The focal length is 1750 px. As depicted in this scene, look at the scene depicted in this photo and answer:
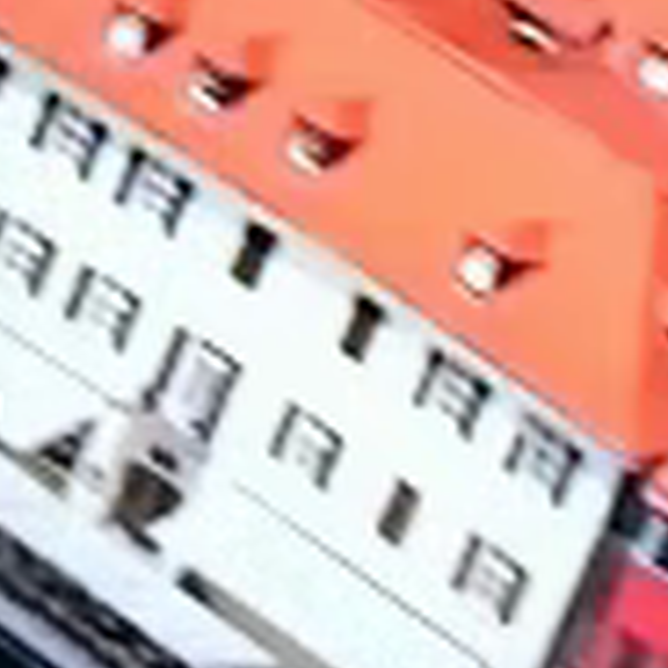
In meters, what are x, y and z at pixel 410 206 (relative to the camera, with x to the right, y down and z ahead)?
(0.014, -0.023, 0.319)

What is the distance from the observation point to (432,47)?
31.8 centimetres

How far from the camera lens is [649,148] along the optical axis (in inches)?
12.48

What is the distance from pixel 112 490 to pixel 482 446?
0.069 m

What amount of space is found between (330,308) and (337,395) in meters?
0.016

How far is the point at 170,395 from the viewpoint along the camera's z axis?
0.325m

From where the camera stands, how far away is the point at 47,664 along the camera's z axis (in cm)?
33.2

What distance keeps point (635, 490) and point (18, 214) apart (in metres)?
0.124

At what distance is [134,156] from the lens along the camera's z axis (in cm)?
32.3

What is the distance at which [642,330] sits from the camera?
31.9 centimetres

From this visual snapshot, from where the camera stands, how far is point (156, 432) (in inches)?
12.84

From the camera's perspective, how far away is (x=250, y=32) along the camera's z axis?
31.9cm

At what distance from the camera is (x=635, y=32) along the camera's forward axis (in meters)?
0.316

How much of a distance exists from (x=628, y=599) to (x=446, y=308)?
0.062 m

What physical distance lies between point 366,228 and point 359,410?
33 mm

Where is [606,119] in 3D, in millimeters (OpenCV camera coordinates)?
(50, -39, 317)

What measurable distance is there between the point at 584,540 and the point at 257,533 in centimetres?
6.0

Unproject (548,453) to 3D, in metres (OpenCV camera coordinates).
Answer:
(0.039, 0.022, 0.321)
